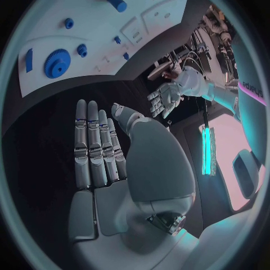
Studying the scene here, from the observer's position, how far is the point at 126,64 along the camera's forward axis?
1.110 feet

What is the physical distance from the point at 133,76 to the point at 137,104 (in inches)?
39.04

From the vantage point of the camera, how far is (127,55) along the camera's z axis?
0.784ft

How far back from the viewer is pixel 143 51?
0.300 meters

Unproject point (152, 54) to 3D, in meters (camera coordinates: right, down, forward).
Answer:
(0.121, -0.407, 0.365)

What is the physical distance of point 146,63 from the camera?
468 mm

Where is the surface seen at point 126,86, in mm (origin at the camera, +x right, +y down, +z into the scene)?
(-113, -732, 1312)

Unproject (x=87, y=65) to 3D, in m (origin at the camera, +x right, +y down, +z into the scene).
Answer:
(-0.137, -0.171, 0.171)

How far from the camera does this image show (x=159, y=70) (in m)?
1.342

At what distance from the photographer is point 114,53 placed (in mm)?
202

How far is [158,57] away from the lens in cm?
44.8

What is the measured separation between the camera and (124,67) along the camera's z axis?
1.174 ft

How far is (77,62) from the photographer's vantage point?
5.12 inches

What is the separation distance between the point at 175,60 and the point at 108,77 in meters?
1.305
